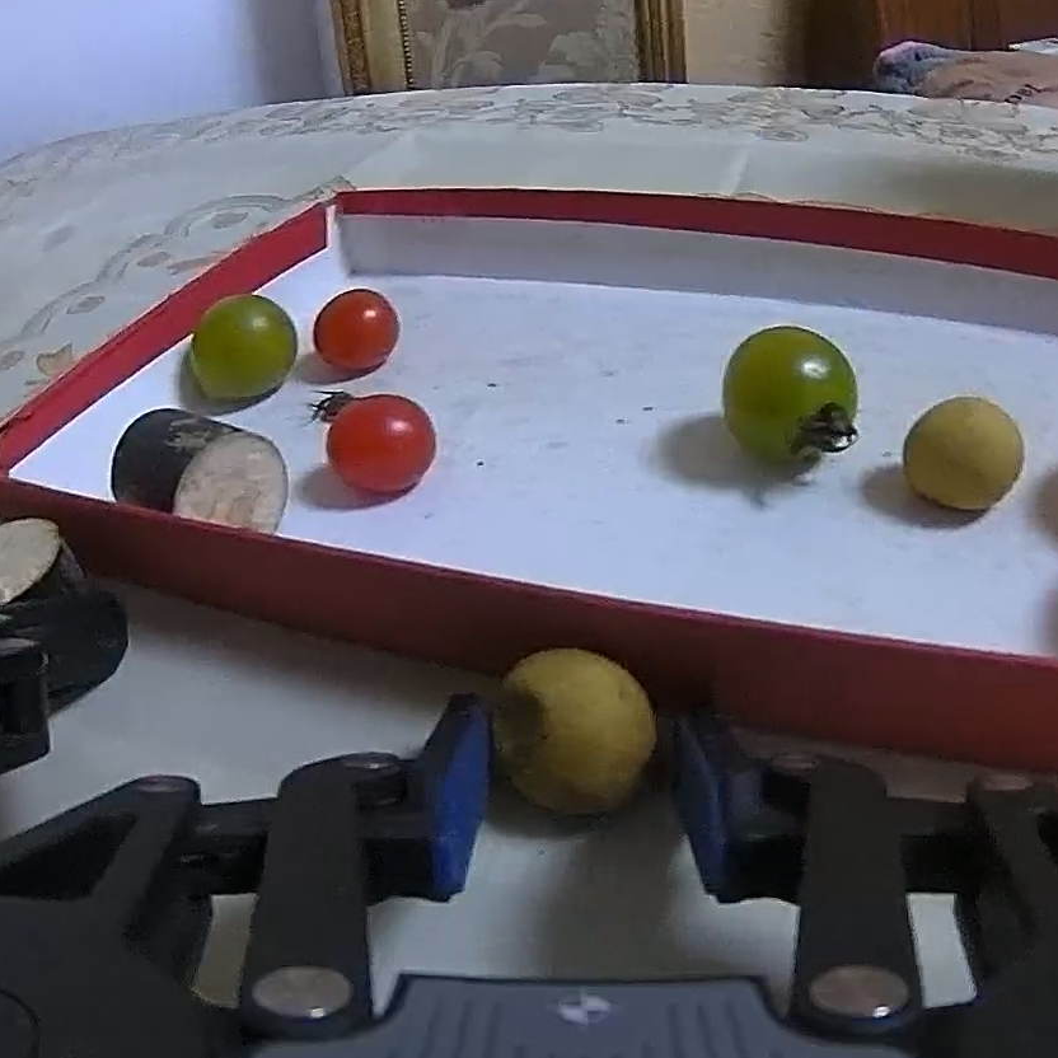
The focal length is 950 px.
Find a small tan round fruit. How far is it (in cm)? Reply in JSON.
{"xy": [574, 730], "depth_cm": 13.7}
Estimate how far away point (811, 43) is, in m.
1.169
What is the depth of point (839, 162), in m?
0.453
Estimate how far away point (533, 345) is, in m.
0.303
